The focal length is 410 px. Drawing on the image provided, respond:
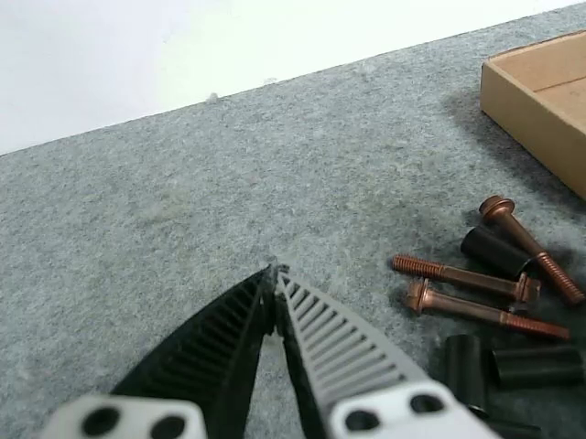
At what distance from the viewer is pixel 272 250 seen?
257 millimetres

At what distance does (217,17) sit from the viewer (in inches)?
14.72

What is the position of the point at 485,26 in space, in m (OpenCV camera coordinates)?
(0.194, -0.196, 0.418)

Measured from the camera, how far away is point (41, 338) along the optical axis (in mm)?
240

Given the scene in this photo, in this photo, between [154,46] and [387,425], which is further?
[154,46]

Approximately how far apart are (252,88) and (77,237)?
0.735ft

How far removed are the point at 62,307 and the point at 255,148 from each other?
180 mm

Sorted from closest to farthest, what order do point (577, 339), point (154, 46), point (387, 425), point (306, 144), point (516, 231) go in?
point (387, 425) < point (577, 339) < point (516, 231) < point (306, 144) < point (154, 46)

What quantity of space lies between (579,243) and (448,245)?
66 millimetres

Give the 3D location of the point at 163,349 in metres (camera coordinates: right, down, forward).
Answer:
(-0.030, 0.030, 0.096)

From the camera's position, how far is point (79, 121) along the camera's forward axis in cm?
41.4

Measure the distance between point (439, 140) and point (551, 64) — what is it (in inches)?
3.96

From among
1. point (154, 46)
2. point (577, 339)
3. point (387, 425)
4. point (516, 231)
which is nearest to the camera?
point (387, 425)

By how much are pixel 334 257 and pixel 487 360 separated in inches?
3.79

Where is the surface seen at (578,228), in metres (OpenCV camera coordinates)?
(0.157, 0.004, 0.228)

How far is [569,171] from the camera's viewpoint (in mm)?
243

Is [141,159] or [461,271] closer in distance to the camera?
[461,271]

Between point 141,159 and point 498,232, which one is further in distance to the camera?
point 141,159

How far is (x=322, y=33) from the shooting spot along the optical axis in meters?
0.399

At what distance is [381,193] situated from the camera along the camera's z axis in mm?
276

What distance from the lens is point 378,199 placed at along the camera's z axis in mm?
272

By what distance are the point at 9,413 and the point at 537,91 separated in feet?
1.327

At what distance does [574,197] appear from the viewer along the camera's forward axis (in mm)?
243
